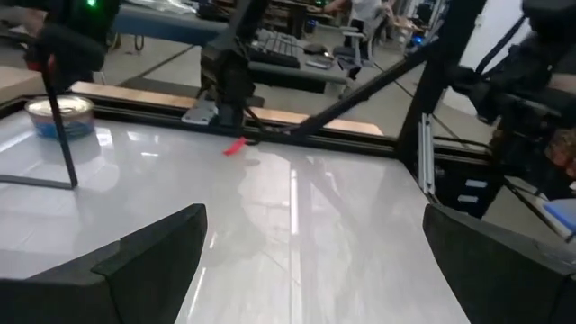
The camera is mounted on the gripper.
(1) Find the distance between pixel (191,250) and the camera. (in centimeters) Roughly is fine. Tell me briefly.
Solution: It's roughly 9 centimetres from the lens.
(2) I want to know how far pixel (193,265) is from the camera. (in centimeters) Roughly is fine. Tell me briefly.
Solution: The depth is 9 centimetres.
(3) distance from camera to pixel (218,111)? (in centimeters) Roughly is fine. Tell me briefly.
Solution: About 56 centimetres.
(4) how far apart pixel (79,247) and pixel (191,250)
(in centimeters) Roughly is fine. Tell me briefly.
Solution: I get 29 centimetres.
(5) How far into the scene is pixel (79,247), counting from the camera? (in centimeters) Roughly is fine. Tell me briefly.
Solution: It's roughly 30 centimetres from the lens.
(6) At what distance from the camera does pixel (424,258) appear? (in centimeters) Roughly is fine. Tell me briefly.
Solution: 37 centimetres from the camera.
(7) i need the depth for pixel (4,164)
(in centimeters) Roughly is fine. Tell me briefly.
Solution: Estimated at 39 centimetres.
